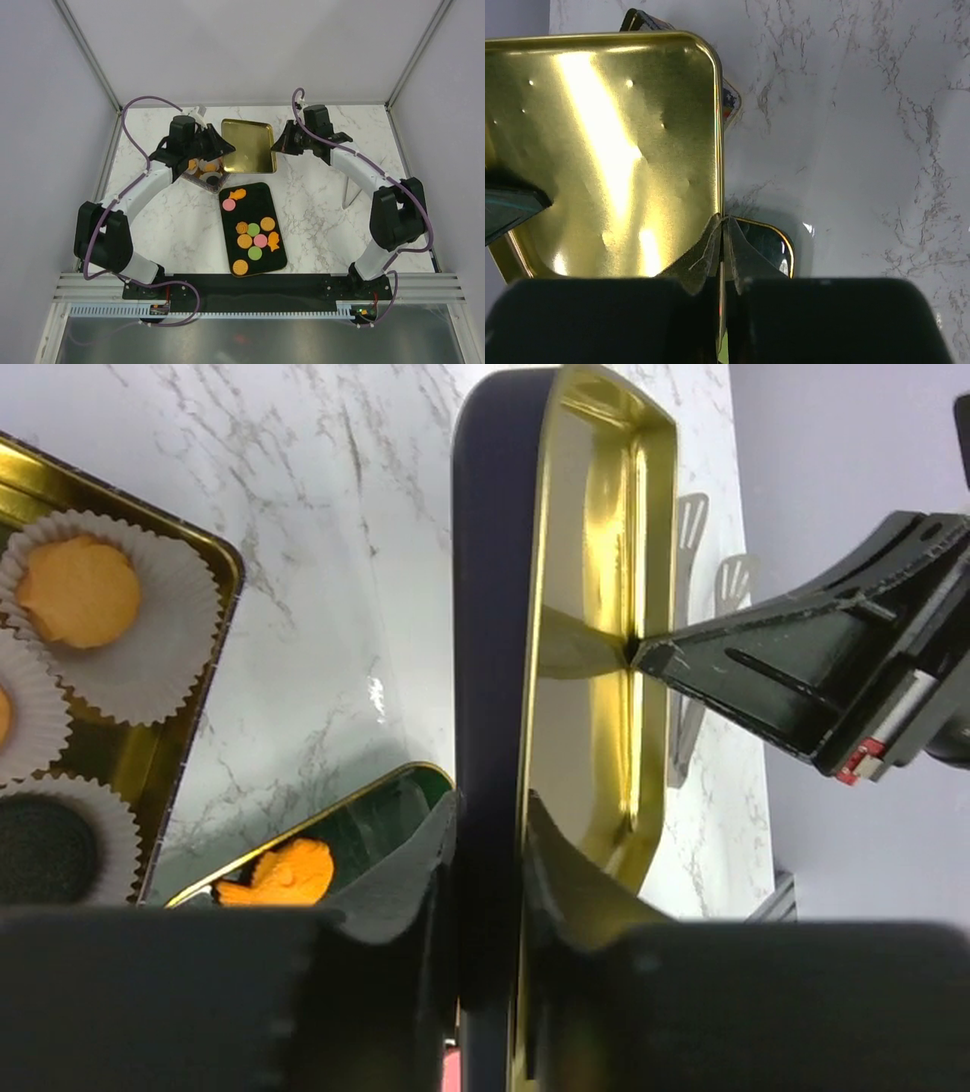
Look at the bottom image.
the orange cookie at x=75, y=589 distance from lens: 22.4cm
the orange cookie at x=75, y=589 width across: 4.1cm
